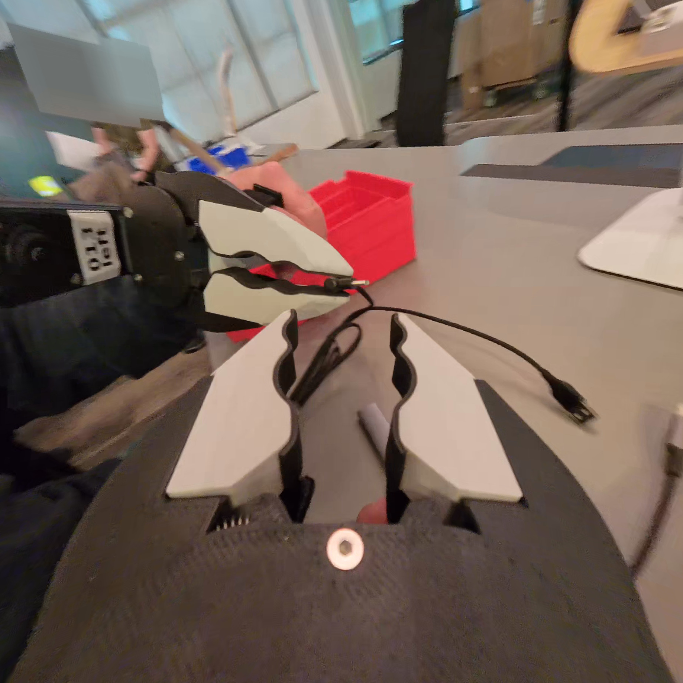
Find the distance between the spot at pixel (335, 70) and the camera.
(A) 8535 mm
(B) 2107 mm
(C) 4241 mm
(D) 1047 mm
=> C
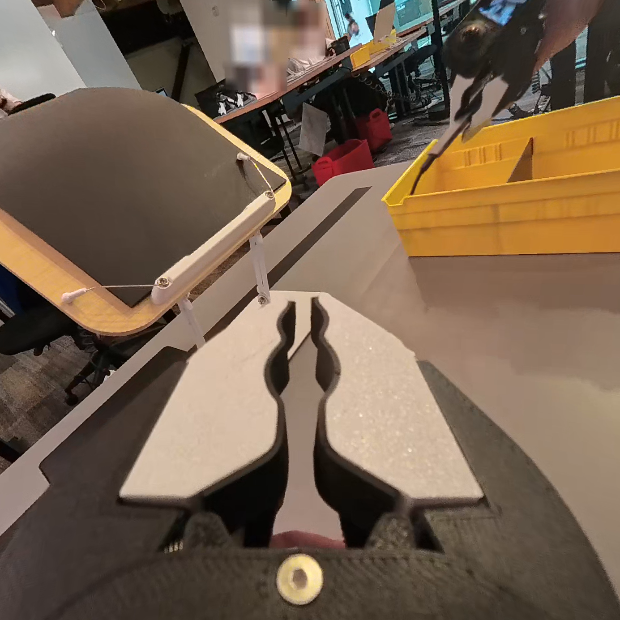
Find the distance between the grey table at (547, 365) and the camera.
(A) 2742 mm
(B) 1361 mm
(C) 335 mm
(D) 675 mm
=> C
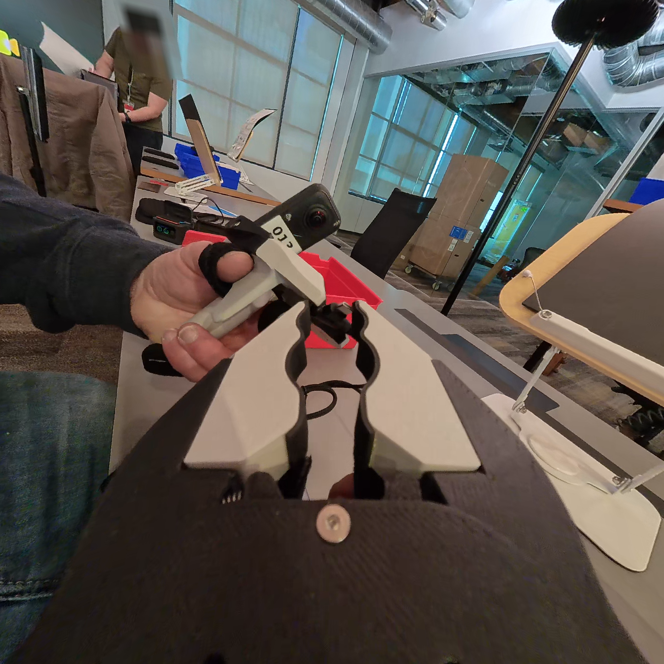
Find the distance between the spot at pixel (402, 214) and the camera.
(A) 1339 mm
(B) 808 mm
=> A
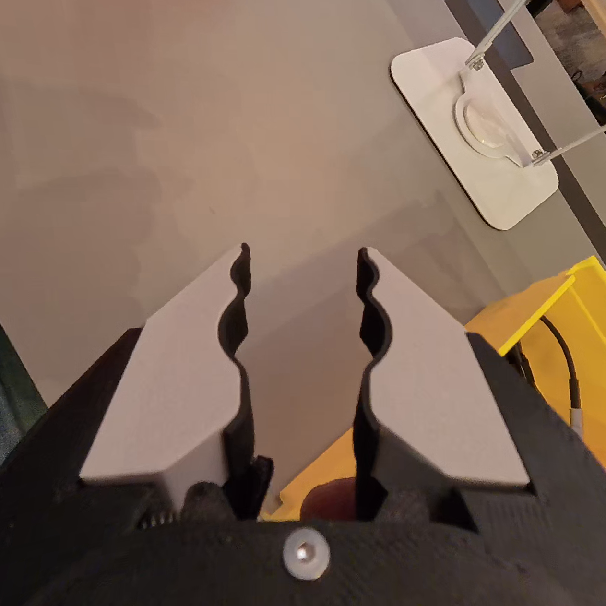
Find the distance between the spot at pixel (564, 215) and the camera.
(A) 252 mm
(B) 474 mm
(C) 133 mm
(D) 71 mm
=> B
